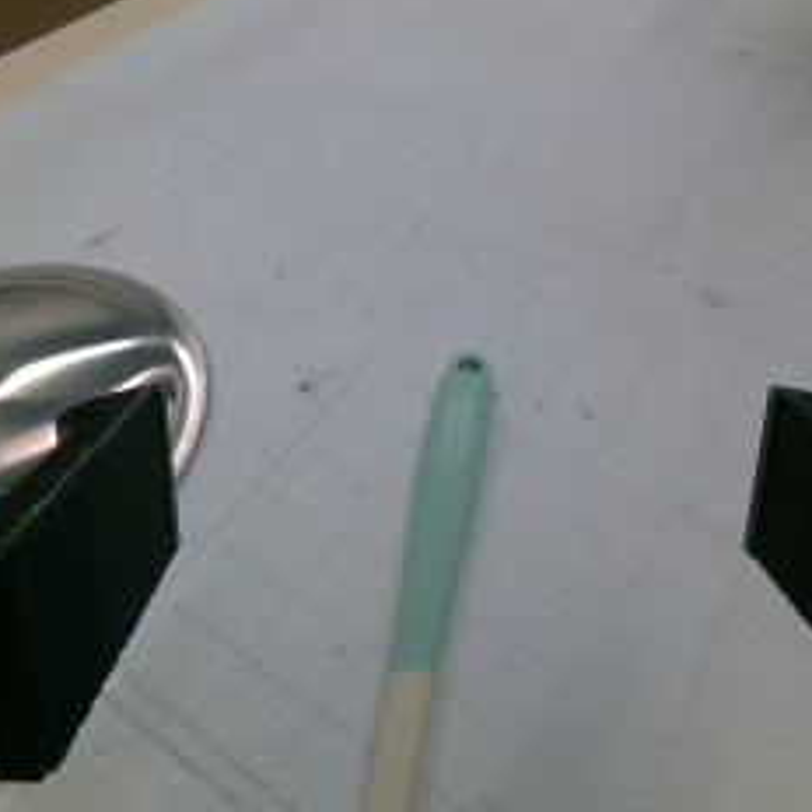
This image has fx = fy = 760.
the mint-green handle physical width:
1.7 cm
